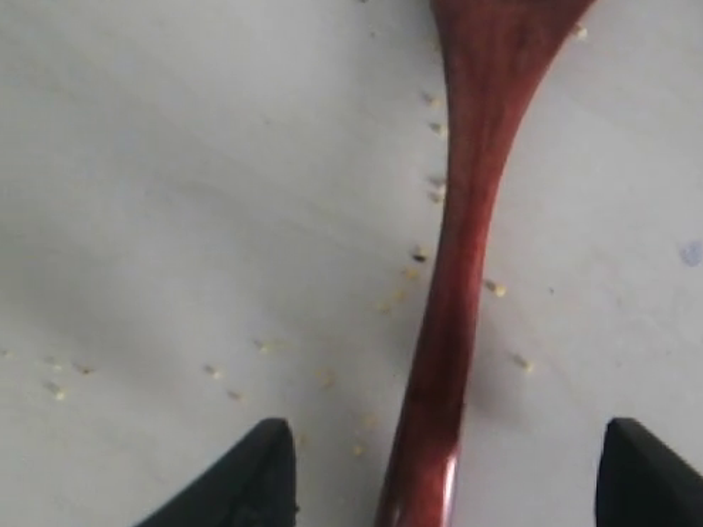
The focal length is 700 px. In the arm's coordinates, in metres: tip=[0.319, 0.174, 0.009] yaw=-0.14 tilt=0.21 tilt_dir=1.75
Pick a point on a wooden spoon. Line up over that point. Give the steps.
Wooden spoon: at (506, 22)
Spot straight below the gripper: (451, 439)
Gap right in the picture ≈ 0.007 m
Gap up in the picture ≈ 0.076 m
Picture right, in the arm's axes = (cos(yaw), sin(yaw)) = (cos(-0.14), sin(-0.14)) = (0.990, -0.140)
Picture up, in the arm's axes = (-sin(yaw), cos(yaw)) = (0.140, 0.990)
Move = gap right * picture right + gap up * picture up = 0.007 * (0.990, -0.140) + 0.076 * (0.140, 0.990) = (0.018, 0.074) m
New position = tip + move = (0.319, 0.174) + (0.018, 0.074) = (0.337, 0.248) m
Length of the move = sqrt(0.018^2 + 0.074^2) = 0.076 m
Lined up before the move (within 0.02 m)? 0.076 >= 0.02, so no
